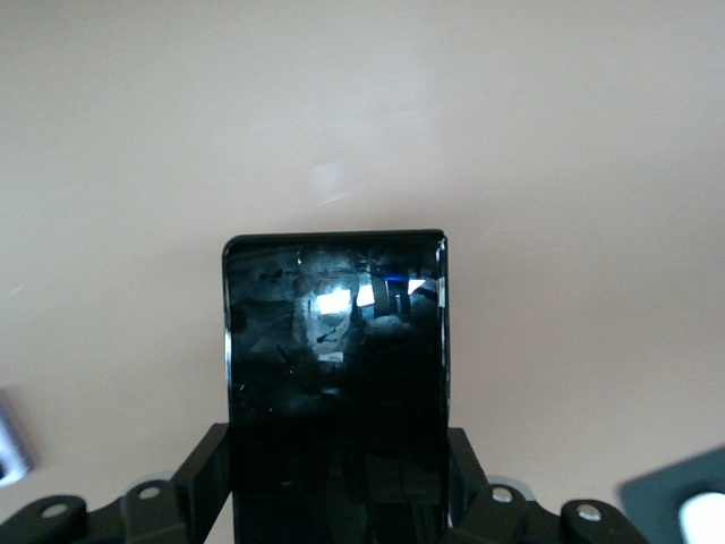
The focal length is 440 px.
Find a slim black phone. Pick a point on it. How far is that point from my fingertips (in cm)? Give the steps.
Where the fingertips would meet: at (338, 443), depth ≈ 16.4 cm
Slim black phone: at (335, 316), depth ≈ 13.1 cm
Ahead = object depth - fingertip depth = 13.1 - 16.4 = -3.3 cm
Right of the fingertips ≈ 0.1 cm
Down from the fingertips ≈ -5.0 cm
Straight-line distance = √(ahead² + right² + down²) = √((-3.3)² + 0.1² + (-5.0)²) = 6.0 cm
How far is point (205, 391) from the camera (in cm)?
39.5
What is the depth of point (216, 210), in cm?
35.9
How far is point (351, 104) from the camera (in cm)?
34.4
